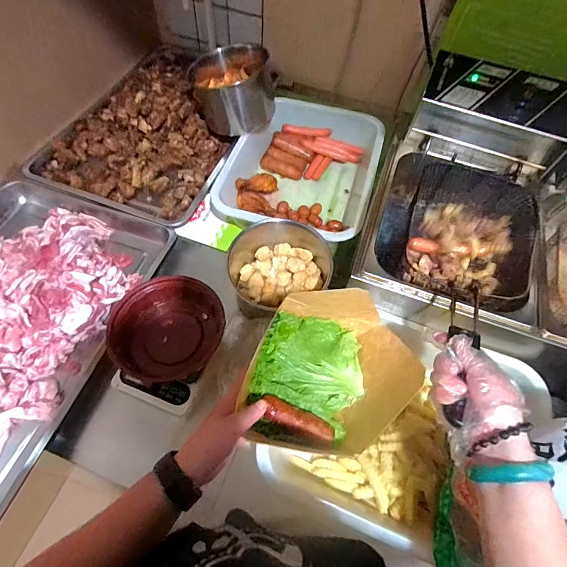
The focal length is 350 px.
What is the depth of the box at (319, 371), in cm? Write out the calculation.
Edge pixels: (244, 378), (424, 378)
True size ≈ 22.8 cm
Apparent size = 424 - 244 = 180 px
Depth = focal length × true size / apparent size = 350 × 22.8 / 180 = 44.3 cm
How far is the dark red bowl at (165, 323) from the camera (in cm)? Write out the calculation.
Edge pixels: (106, 329), (224, 329)
True size ≈ 19.8 cm
Apparent size = 224 - 106 = 118 px
Depth = focal length × true size / apparent size = 350 × 19.8 / 118 = 58.7 cm
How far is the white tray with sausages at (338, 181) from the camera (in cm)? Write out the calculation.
Edge pixels: (225, 162), (371, 192)
True size ≈ 33.5 cm
Apparent size = √((371 - 225)² + (192 - 162)²) = 149 px
Depth = focal length × true size / apparent size = 350 × 33.5 / 149 = 78.7 cm
